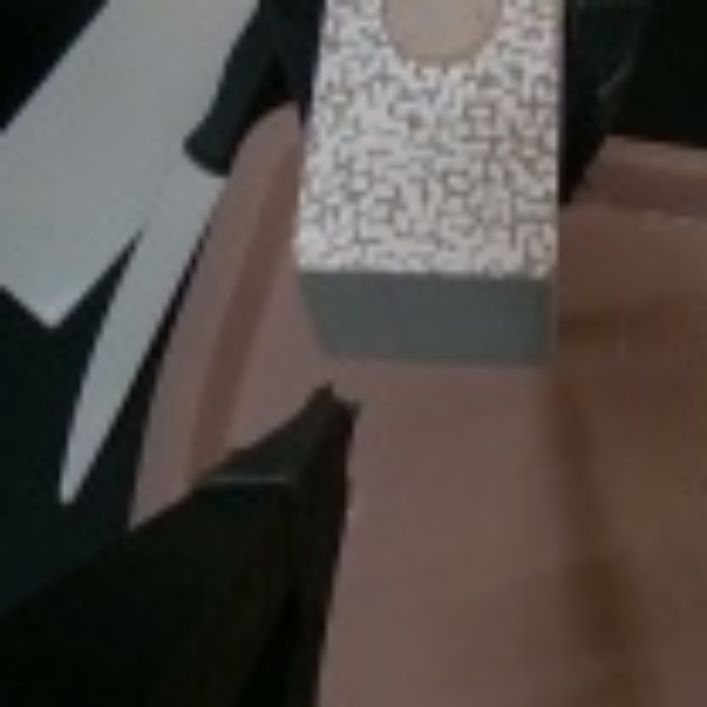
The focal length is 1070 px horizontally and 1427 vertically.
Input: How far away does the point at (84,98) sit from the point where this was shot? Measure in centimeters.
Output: about 35.9 cm
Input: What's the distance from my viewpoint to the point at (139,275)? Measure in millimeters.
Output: about 330 mm
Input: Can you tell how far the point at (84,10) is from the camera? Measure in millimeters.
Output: about 377 mm
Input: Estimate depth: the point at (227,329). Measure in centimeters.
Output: about 30.7 cm
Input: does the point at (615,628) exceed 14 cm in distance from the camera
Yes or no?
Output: yes
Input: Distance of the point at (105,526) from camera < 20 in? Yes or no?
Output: yes
